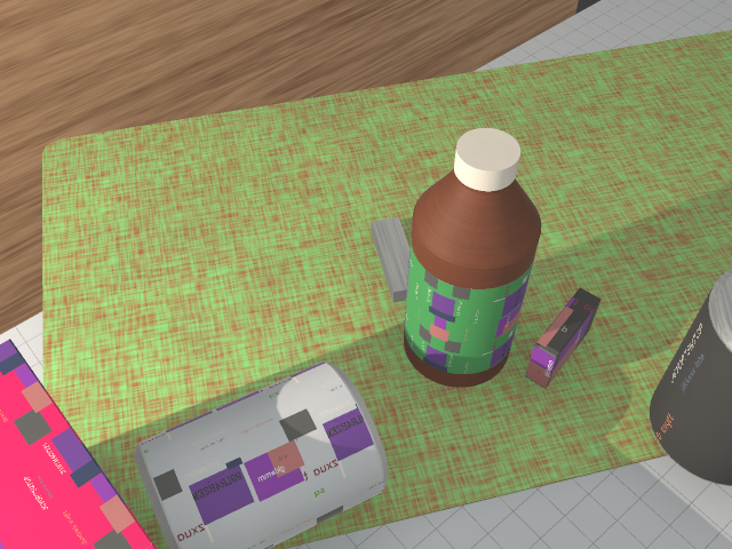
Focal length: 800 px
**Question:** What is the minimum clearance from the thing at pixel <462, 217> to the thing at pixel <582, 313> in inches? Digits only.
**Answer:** 0.5

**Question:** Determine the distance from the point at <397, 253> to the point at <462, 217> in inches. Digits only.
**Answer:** 5.8

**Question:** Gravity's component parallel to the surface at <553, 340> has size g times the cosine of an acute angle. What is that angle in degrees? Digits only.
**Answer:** 90

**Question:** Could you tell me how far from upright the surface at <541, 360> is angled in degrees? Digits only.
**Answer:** 0

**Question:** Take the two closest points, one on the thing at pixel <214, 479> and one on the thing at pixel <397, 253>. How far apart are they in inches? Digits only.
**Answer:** 3.5

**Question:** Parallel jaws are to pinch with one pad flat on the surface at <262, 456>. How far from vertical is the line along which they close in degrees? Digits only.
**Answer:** 19

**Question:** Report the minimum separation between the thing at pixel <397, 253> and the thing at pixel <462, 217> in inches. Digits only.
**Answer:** 0.3

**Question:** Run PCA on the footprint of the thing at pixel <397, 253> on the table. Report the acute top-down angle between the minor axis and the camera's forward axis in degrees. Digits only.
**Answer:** 77

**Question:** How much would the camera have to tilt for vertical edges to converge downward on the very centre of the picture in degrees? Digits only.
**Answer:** 39

